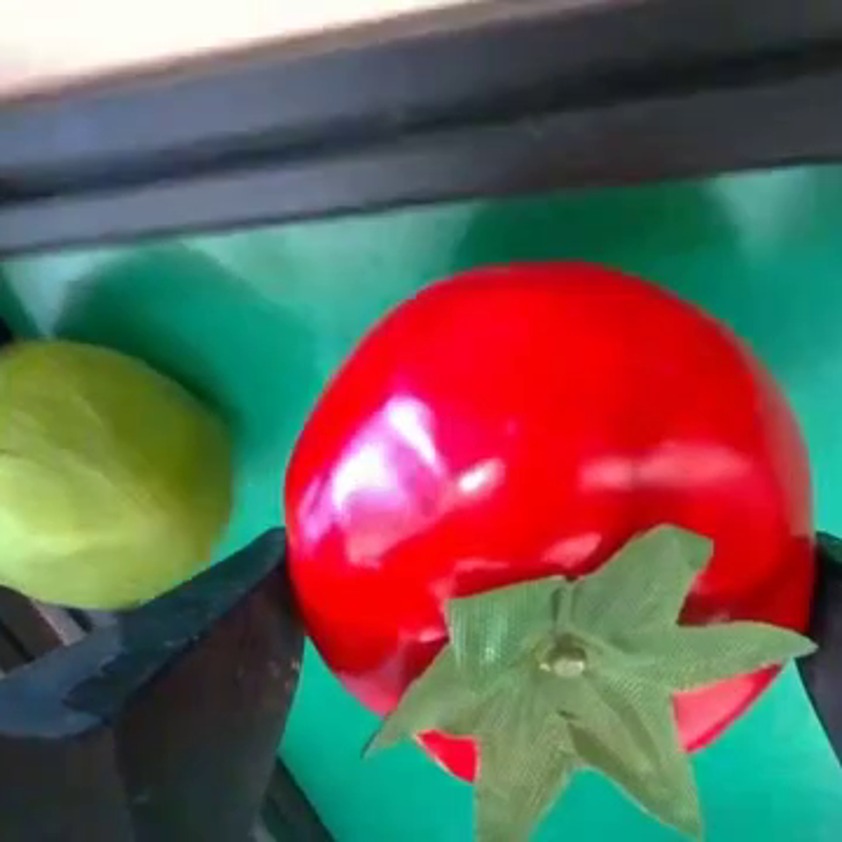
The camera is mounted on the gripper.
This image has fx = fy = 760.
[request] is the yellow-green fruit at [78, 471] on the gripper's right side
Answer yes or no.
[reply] no
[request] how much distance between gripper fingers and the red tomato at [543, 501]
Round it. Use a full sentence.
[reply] Measured from the fingertips, the red tomato at [543, 501] is 0.03 meters away.
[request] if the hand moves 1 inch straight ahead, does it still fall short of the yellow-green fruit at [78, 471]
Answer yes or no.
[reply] no
